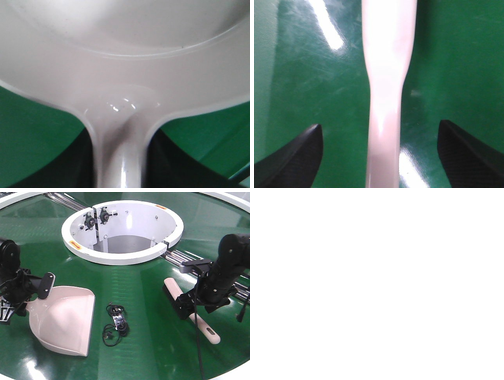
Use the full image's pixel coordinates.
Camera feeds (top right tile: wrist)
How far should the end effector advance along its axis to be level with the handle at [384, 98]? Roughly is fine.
Estimated 3 centimeters.
